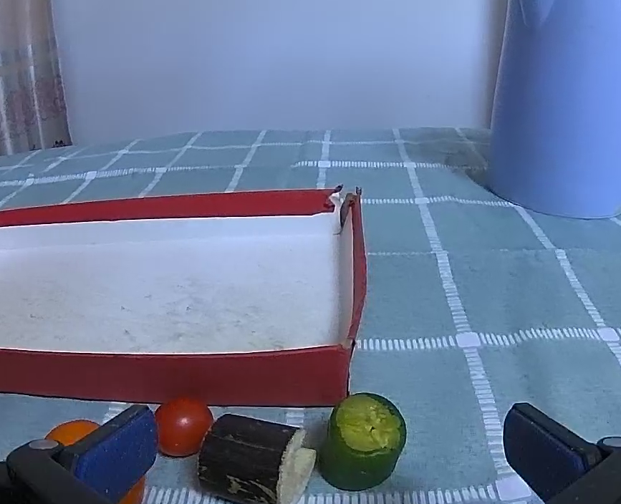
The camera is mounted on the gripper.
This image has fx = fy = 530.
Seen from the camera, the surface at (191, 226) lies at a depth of 39.9 cm.
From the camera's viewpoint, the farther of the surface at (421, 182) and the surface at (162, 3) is the surface at (162, 3).
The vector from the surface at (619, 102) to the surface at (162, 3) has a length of 108.7 cm.
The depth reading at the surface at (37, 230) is 40.5 cm.
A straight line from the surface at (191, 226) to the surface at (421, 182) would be 23.0 cm long.
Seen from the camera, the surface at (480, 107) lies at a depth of 106.0 cm.
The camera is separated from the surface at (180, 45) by 119.4 cm.
